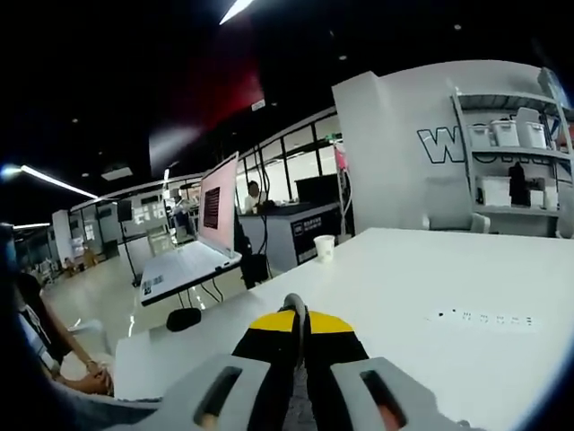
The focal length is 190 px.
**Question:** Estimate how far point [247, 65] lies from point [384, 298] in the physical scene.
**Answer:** Best guess: 57.1 centimeters.

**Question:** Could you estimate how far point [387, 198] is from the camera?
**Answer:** Close to 224.7 centimeters.

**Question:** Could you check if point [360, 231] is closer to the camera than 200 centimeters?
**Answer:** Nope

